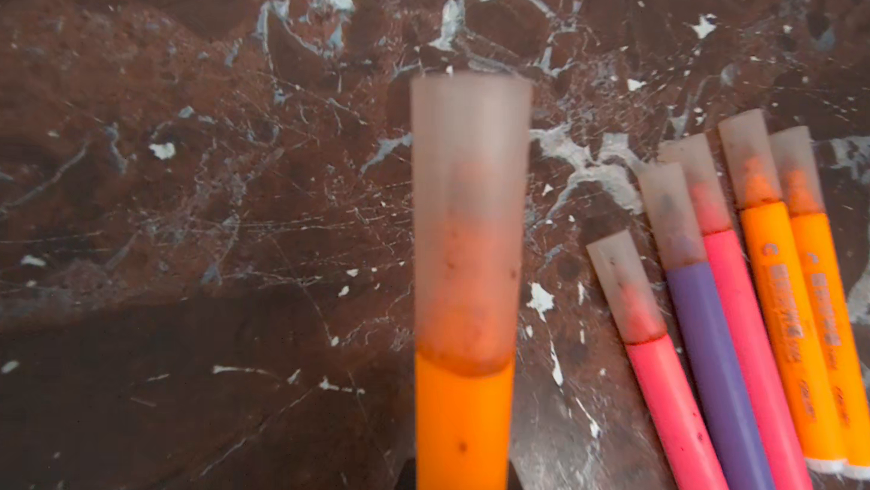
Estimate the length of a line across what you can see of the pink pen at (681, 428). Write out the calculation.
Real size ≈ 1.5 cm
Edges: (659, 437), (702, 420)
Size in the image = √((702 - 659)² + (437 - 420)²) = 46 px
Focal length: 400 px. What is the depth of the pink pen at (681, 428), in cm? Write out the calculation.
Depth = focal length · real size / size in the image = 400 · 1.5 / 46 = 13.0 cm
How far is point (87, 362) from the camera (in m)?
0.108
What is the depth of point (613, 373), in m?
0.148
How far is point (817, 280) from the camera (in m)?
0.162
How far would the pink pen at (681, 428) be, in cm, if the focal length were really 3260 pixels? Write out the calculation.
Depth = focal length · real size / size in the image = 3260 · 1.5 / 46 = 106.3 cm
